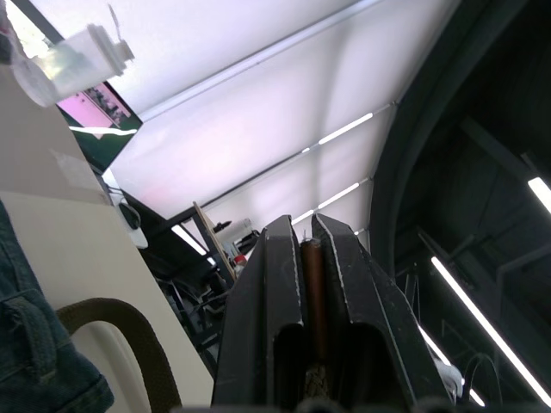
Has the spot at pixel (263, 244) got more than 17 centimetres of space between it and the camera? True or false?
false

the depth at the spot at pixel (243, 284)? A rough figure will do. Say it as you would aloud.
seven centimetres

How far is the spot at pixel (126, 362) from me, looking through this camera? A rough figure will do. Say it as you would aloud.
thirty-four centimetres

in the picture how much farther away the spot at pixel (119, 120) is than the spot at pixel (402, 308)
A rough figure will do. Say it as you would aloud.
ninety-eight centimetres

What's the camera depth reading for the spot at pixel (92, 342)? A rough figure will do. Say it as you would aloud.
thirty centimetres

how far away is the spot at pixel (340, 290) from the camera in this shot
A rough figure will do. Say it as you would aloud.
six centimetres

